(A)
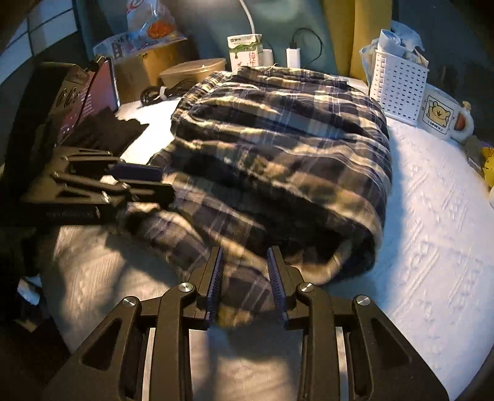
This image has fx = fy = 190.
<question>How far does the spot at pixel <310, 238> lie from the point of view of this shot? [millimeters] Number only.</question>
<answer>112</answer>
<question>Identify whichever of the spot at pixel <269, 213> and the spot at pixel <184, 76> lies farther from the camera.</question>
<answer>spot at pixel <184, 76></answer>
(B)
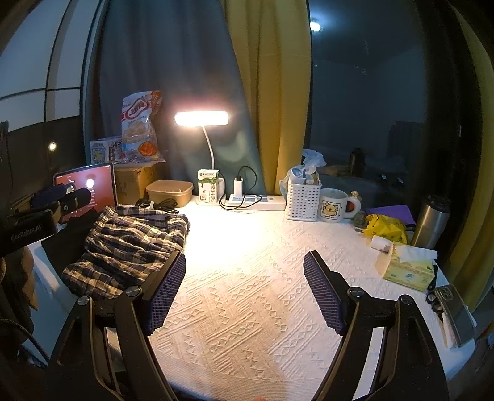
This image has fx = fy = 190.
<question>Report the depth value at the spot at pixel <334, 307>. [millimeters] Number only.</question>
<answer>64</answer>
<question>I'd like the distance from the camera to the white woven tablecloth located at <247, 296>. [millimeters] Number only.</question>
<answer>306</answer>
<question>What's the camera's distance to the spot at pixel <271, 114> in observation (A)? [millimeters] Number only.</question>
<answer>157</answer>
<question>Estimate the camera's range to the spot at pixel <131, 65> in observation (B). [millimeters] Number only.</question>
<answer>532</answer>
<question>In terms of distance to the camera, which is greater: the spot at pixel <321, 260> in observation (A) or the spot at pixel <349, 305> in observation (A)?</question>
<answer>spot at pixel <321, 260> in observation (A)</answer>
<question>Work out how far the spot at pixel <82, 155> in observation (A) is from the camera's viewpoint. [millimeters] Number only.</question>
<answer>132</answer>
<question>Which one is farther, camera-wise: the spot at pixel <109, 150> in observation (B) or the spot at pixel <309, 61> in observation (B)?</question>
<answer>spot at pixel <109, 150> in observation (B)</answer>
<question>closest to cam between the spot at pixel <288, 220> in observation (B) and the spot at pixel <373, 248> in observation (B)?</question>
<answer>spot at pixel <373, 248> in observation (B)</answer>
